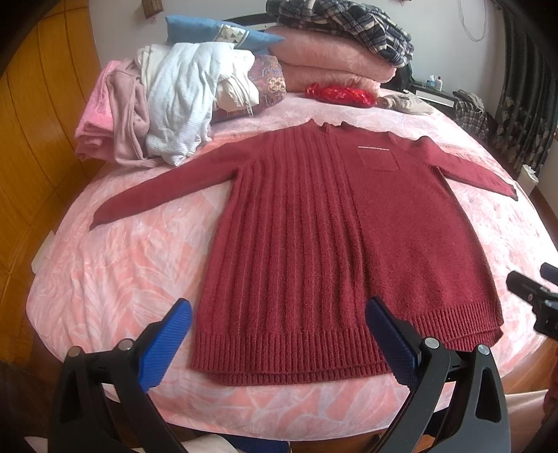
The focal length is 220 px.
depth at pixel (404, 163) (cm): 41.5
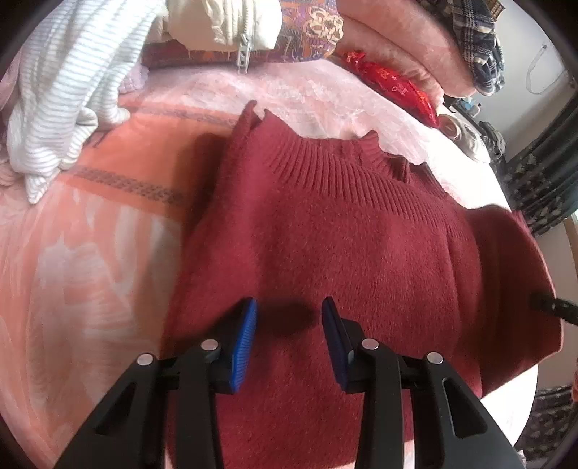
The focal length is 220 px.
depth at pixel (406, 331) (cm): 13.7
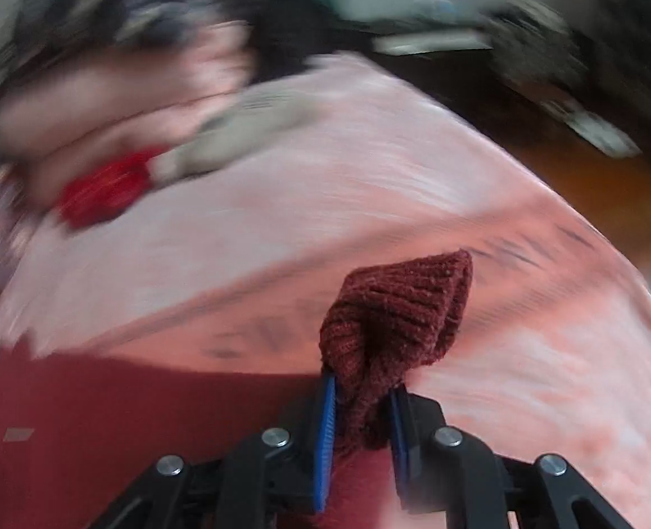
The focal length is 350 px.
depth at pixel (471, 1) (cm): 111.3
